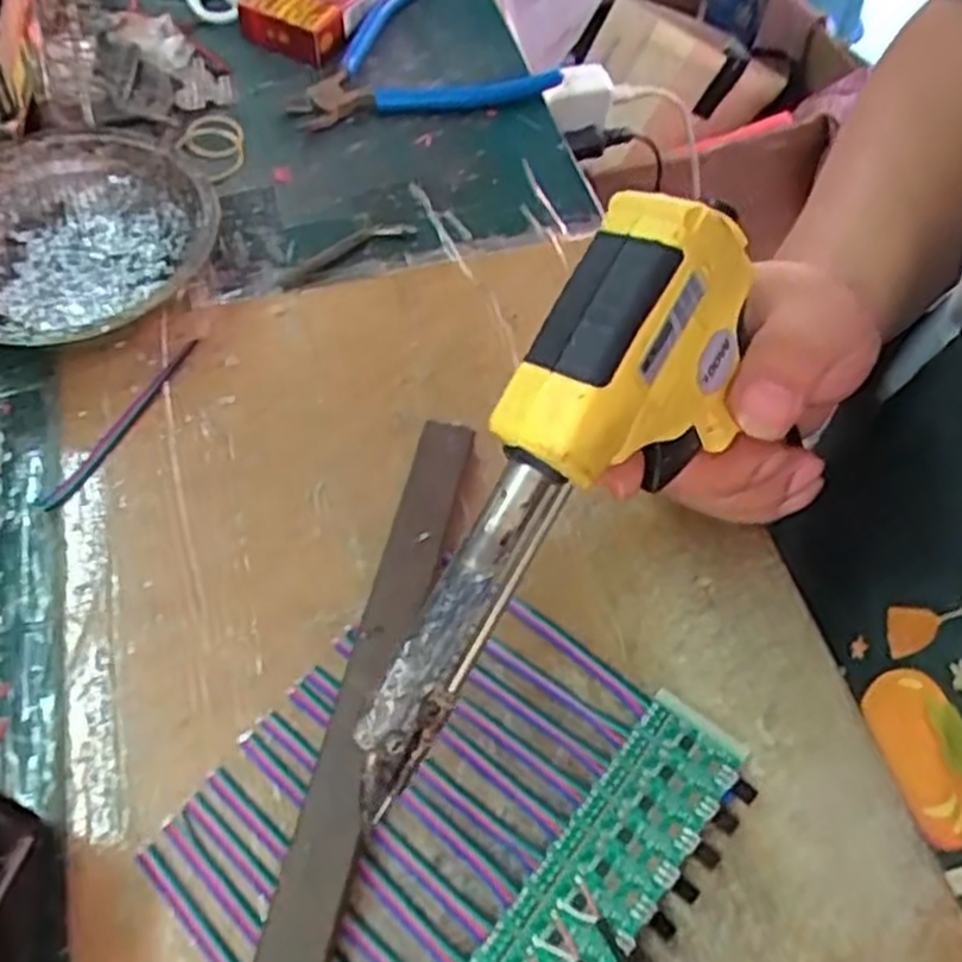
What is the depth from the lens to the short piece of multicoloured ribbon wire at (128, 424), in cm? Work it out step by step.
Edge pixels: (199, 342), (43, 511)
Physical size across the view: about 9.5 cm
Size in pixels = sqrt((199 - 43)^2 + (511 - 342)^2) = 230 px
Focal length: about 910 px
Depth = focal length * physical size / size in pixels = 910 * 9.5 / 230 = 37.6 cm
